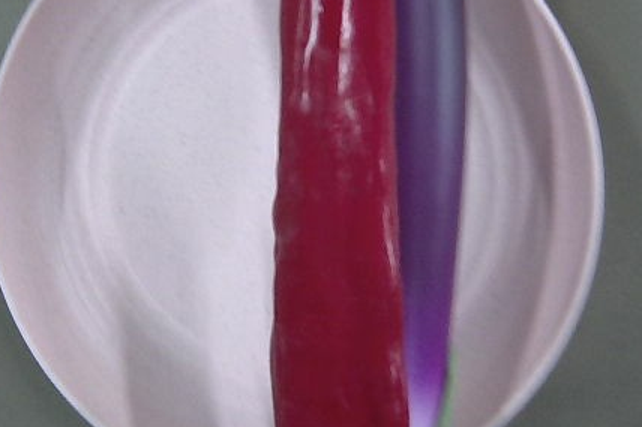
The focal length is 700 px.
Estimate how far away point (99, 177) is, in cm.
28.6
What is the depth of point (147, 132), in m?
0.28
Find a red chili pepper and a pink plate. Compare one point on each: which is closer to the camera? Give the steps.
Red chili pepper: at (339, 319), depth: about 14.4 cm
Pink plate: at (132, 135), depth: about 28.5 cm
Compare the depths: 14.4 < 28.5
Closer to the camera: red chili pepper
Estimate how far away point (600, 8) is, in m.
0.27
